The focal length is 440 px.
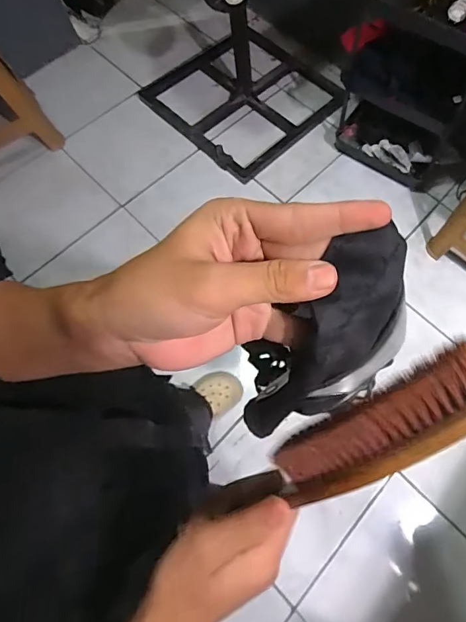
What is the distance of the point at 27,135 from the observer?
1675mm

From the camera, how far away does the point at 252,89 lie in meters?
1.644

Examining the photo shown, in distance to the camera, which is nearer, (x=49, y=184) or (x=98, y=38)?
(x=49, y=184)

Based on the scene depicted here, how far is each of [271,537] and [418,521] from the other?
1024mm

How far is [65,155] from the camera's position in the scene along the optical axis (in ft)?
5.489

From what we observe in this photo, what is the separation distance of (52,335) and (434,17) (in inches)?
48.08

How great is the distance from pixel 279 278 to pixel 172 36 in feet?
6.794

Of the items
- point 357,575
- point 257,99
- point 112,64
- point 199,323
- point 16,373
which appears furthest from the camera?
point 112,64

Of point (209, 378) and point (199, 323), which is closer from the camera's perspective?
point (199, 323)

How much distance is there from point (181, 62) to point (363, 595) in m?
1.946

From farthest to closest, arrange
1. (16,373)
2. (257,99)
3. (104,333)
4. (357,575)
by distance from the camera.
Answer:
(257,99)
(357,575)
(16,373)
(104,333)

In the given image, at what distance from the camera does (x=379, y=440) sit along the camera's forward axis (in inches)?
9.65

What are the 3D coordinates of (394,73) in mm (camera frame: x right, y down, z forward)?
(504, -750, 1190)

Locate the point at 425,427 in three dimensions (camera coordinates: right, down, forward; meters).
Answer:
(0.104, 0.059, 0.232)

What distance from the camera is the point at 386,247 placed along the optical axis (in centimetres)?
20.0

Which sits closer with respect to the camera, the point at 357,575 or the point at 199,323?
the point at 199,323

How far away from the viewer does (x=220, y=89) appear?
5.487 feet

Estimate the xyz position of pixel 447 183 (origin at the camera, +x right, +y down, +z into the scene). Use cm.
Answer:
(77.7, -46.5, 140.8)

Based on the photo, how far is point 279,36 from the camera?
71.85 inches

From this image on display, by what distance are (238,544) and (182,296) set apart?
19.0 cm

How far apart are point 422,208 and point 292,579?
3.789 feet

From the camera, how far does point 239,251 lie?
219 millimetres

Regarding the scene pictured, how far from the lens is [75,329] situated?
24.2 centimetres
